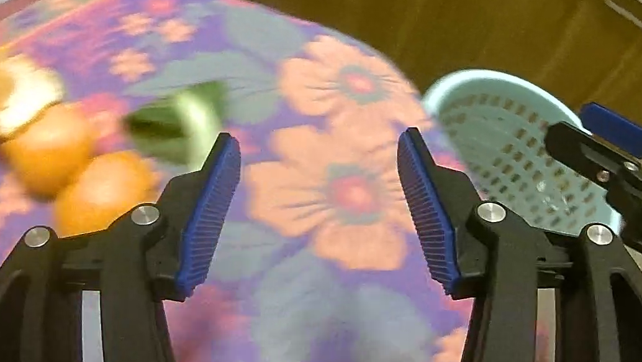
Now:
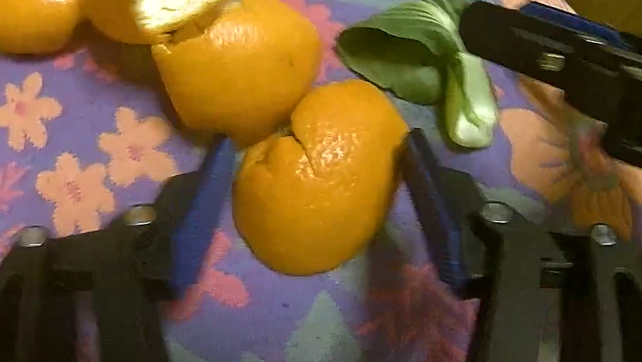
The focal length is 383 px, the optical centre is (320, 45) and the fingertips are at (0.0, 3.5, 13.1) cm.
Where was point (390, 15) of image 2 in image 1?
[154, 105]
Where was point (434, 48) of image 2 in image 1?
[176, 127]
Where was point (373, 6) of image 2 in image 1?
[155, 96]
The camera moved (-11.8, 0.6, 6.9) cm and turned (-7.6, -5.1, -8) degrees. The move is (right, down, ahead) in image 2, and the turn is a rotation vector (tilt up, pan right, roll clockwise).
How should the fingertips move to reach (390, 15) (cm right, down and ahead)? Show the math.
In image 1: (154, 105)
Lens distortion: too large to triangulate
Depth ≈ 15.8 cm
Right of the camera = (x - centre x) × depth / focal length = (390 - 320) × 15.8 / 383 = 2.9 cm
Down from the camera = (y - centre y) × depth / focal length = (15 - 45) × 15.8 / 383 = -1.2 cm
Offset = (right, down, depth) - fingertips = (2.9, -1.2, 15.8) - (0.0, 3.5, 13.1) = (2.9, -4.7, 2.7) cm
Would closing now pinch that exact spot? no
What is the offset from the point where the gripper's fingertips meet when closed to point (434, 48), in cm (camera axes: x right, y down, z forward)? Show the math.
In image 1: (176, 127)
Lens distortion: too large to triangulate
Depth ≈ 15.2 cm
Right of the camera ≈ 4.7 cm
Down from the camera ≈ 0.1 cm
Offset = (right, down, depth) - fingertips = (4.7, 0.1, 15.2) - (0.0, 3.5, 13.1) = (4.7, -3.4, 2.1) cm
Would closing now pinch that exact spot? no
